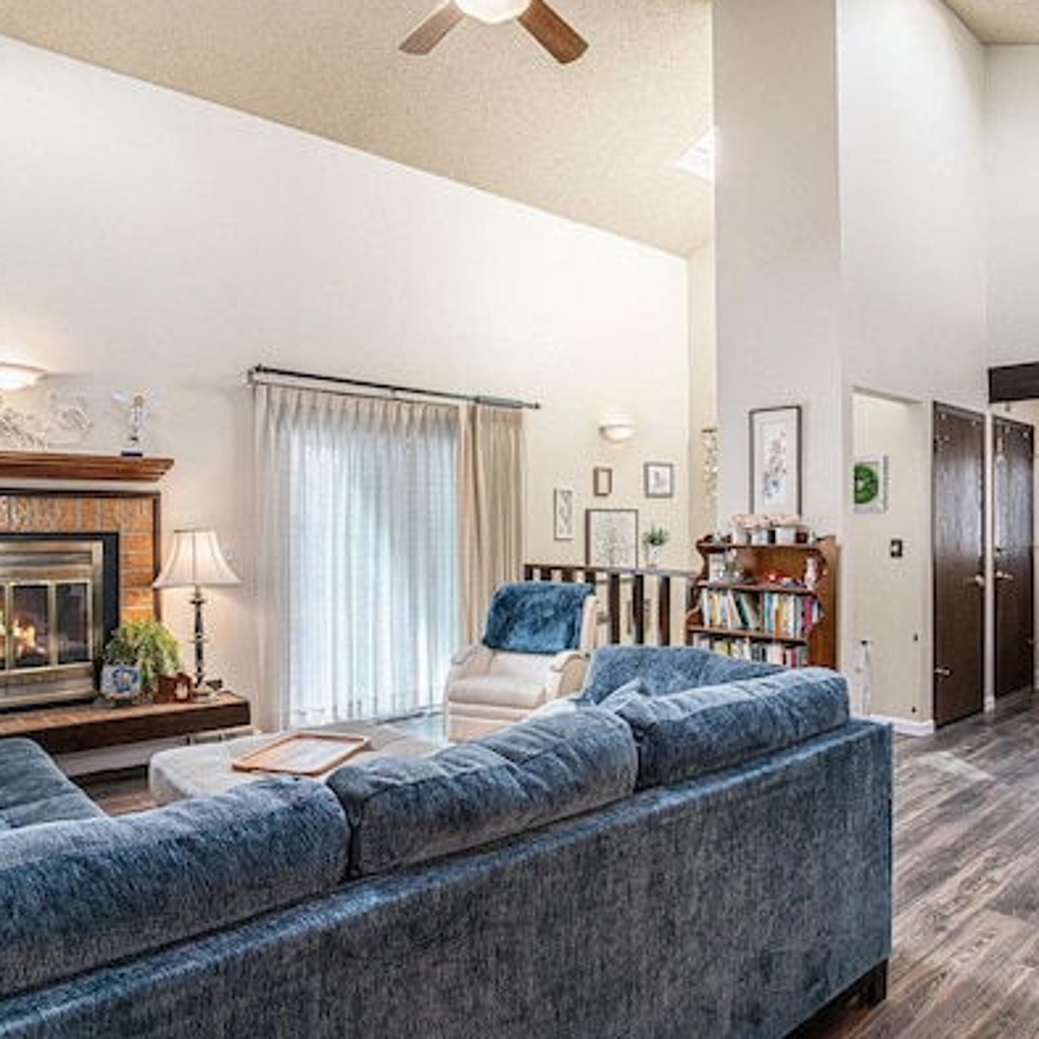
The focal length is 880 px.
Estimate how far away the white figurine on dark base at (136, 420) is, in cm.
480.5
